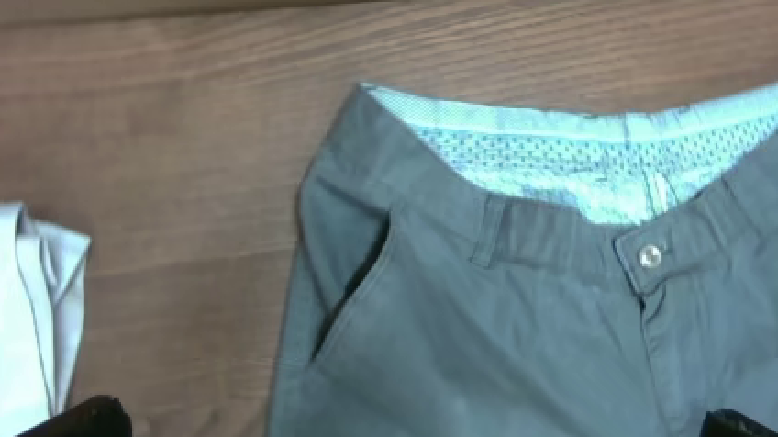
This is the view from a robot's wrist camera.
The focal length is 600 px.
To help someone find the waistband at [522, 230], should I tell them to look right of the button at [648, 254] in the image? no
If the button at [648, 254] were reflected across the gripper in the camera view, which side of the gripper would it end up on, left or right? left
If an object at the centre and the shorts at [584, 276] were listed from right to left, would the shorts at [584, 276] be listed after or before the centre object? before
